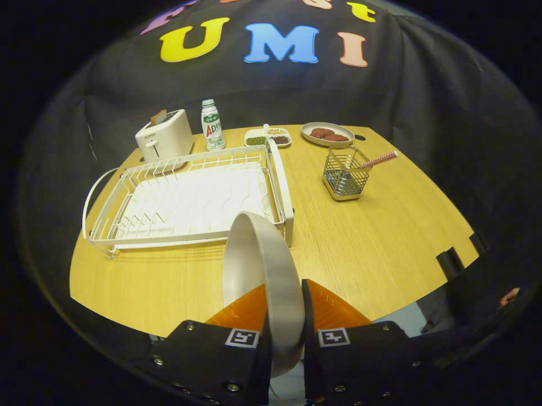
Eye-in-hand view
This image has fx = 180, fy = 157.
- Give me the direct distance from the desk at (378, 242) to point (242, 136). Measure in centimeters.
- 59.8 cm
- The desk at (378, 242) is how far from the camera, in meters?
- 0.276 m
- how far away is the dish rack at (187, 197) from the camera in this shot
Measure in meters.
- 0.392 m
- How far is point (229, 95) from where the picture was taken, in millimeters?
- 686 mm
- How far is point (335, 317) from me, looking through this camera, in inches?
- 3.0 in
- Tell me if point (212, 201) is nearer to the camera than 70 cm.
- yes
